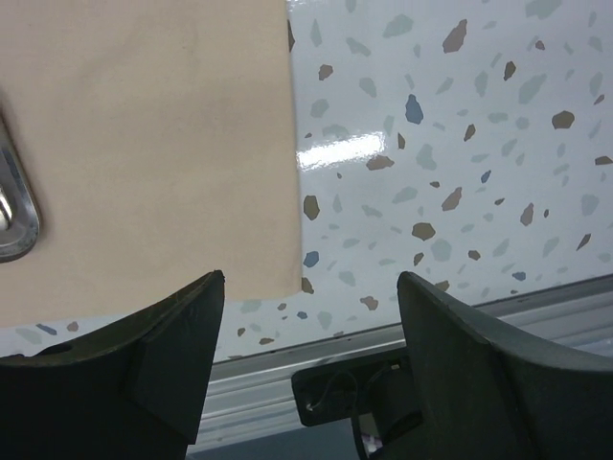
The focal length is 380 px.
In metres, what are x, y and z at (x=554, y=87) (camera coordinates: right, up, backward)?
(0.179, 0.111, -0.278)

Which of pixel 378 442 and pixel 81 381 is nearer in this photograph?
pixel 81 381

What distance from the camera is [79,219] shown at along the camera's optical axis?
0.265 m

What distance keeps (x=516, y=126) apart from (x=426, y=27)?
0.345 feet

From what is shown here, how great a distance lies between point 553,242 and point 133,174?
0.357m

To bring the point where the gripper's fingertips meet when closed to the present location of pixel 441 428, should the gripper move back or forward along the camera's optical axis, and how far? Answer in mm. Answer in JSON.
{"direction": "back", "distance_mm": 49}

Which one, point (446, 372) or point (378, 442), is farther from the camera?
point (378, 442)

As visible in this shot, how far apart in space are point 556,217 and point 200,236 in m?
0.303

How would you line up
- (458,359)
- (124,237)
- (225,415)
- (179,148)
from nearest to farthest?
(458,359) → (179,148) → (124,237) → (225,415)

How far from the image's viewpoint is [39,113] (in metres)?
0.233

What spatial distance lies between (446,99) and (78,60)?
9.54 inches

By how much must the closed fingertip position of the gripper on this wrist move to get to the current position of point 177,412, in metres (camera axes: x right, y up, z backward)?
(-0.034, -0.028, 0.051)

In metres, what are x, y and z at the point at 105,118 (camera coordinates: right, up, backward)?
(-0.134, 0.076, -0.240)

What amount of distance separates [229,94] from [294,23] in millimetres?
60

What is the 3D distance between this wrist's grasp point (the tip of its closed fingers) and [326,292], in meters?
0.182

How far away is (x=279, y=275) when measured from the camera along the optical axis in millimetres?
311

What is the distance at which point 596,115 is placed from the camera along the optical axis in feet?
0.960

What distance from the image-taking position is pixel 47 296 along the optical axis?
28.8 cm

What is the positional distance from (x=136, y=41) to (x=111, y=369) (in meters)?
0.224

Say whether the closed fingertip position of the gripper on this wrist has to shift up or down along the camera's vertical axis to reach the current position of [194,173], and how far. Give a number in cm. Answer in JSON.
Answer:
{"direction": "up", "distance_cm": 6.1}

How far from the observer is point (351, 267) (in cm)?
32.2

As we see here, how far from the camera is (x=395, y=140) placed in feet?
0.912

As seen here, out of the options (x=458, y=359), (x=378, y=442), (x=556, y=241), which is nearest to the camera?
(x=458, y=359)

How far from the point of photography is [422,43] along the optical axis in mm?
252

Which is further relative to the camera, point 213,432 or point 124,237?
point 213,432

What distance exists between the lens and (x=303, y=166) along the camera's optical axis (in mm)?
276

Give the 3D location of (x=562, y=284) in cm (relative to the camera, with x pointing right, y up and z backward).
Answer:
(24.4, -4.7, -36.6)
